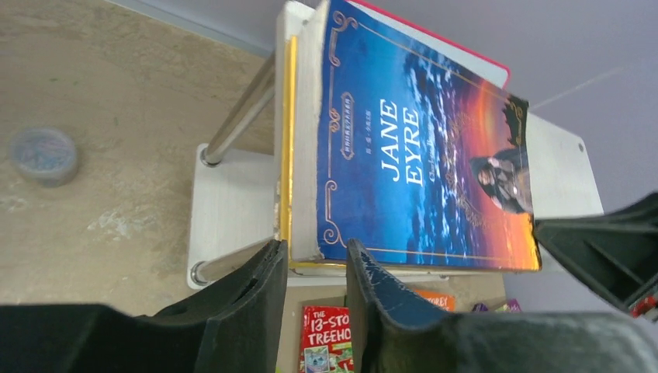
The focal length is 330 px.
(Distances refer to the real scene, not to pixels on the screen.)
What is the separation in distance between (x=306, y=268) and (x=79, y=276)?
38.3cm

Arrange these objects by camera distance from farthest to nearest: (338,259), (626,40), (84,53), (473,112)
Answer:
(626,40) → (84,53) → (473,112) → (338,259)

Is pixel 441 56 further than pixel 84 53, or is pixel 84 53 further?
pixel 84 53

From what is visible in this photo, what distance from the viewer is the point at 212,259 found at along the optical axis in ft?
1.427

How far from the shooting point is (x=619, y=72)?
761mm

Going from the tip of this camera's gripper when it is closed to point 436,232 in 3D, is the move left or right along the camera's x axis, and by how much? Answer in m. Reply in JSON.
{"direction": "right", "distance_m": 0.070}

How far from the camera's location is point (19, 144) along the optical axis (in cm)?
37.8

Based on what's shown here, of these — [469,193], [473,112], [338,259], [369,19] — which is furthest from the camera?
[473,112]

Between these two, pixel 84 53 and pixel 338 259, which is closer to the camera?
pixel 338 259

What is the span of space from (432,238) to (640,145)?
0.798m

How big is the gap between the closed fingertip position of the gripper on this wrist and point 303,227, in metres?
0.019

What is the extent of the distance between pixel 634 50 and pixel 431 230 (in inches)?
32.79

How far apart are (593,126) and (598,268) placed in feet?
2.308

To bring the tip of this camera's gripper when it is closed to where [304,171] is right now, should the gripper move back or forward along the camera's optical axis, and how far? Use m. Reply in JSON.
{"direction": "forward", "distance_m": 0.023}

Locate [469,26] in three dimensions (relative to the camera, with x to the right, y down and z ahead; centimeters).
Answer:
(25.7, -31.0, 62.7)

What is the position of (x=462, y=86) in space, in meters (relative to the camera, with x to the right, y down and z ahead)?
(0.096, -0.077, 0.248)

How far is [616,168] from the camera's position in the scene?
0.737 metres

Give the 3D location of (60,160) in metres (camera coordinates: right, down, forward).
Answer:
(-0.324, -0.035, 0.390)

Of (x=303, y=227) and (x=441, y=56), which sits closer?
(x=303, y=227)

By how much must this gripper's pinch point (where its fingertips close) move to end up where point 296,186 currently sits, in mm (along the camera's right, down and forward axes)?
(-12, -27, 26)

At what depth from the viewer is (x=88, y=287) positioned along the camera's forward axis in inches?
16.09

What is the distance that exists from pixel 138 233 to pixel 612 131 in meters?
0.974

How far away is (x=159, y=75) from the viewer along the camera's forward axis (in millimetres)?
528

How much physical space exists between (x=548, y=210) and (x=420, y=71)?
265 millimetres

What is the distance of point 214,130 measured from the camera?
0.555 metres

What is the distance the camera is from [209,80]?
57.5 cm

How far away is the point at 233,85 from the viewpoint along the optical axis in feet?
1.958
